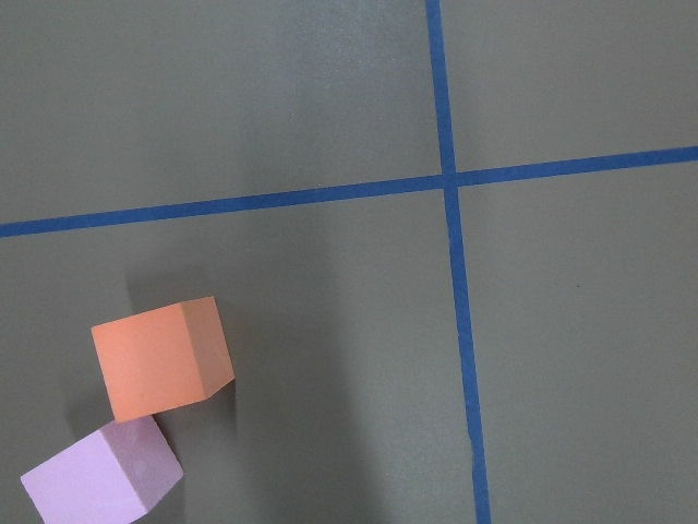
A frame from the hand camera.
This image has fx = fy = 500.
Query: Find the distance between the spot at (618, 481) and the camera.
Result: approx. 0.351m
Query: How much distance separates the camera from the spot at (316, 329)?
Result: approx. 0.365m
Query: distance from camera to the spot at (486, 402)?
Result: approx. 0.357m
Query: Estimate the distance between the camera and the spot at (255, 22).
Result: approx. 0.368m
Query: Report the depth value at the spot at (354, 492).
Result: approx. 0.363m
